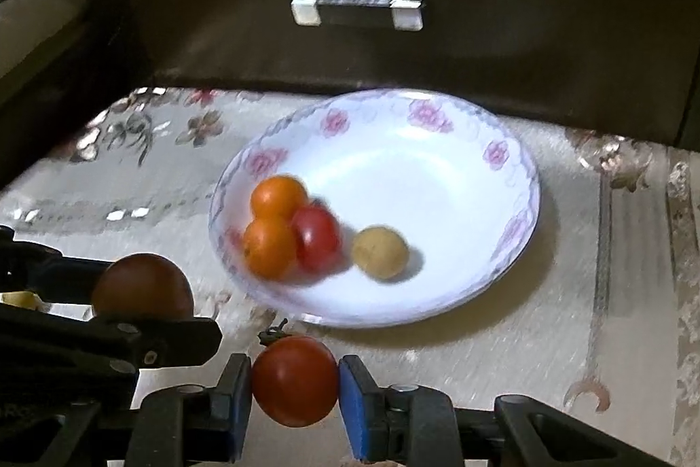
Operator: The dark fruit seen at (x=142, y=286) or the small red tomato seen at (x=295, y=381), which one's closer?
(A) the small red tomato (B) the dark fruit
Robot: A
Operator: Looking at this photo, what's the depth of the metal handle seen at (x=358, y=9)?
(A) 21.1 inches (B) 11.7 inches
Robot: B
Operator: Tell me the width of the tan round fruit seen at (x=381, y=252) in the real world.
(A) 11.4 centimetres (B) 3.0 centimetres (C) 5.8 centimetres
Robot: B
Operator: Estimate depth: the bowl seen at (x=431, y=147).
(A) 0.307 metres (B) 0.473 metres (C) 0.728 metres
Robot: A
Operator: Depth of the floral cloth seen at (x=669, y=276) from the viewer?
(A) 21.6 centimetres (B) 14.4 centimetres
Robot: A
